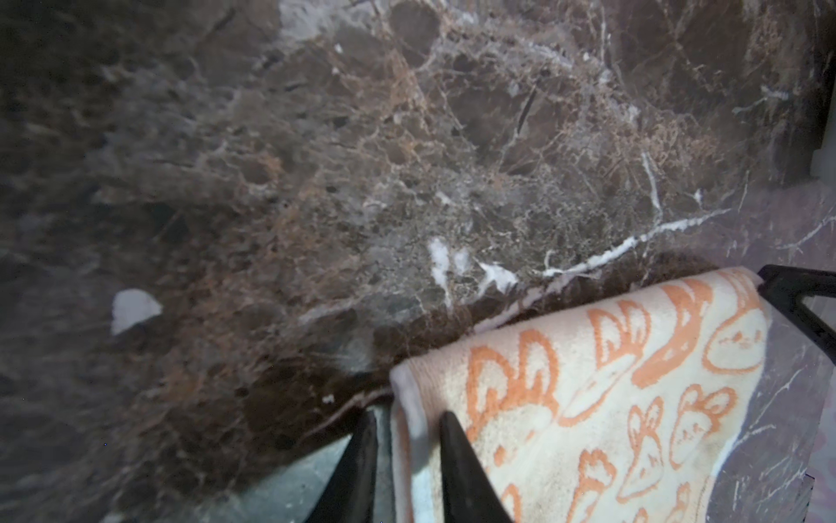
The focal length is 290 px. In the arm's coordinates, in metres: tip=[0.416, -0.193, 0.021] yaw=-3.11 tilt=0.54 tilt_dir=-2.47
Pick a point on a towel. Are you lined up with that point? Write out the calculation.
Towel: pixel (596, 398)
Spot straight below the gripper: (403, 430)
Error right in the image ≈ 0.104 m
Error up in the image ≈ -0.019 m (as if seen from straight overhead; perspective puts the point's pixel above the landing spot)
Image right, in the arm's axes = (cos(yaw), sin(yaw)) = (cos(-3.11), sin(-3.11)) = (-1.000, -0.032)
Image up, in the arm's axes = (-sin(yaw), cos(yaw)) = (0.032, -1.000)
Move = error right × image right + error up × image up = 0.104 × (-1.000, -0.032) + (-0.019) × (0.032, -1.000) = (-0.105, 0.016) m
Target = tip + move = (0.416, -0.193) + (-0.105, 0.016) = (0.311, -0.177) m
Distance to move = √((-0.105)² + 0.016²) = 0.106 m
Lined up (within 0.02 m)? 0.106 ≥ 0.02, so no
